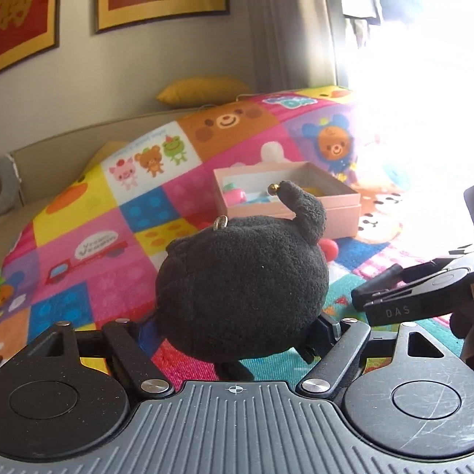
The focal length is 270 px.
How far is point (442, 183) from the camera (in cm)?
59.7
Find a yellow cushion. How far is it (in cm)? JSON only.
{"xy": [192, 91], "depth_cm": 100.7}
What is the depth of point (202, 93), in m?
1.015
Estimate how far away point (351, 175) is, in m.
0.591
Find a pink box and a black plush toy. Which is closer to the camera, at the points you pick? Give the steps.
Pink box: at (338, 198), depth ~ 35.9 cm
Black plush toy: at (243, 287), depth ~ 10.4 cm
Compare the depths: 10.4 < 35.9
Closer to the camera: black plush toy
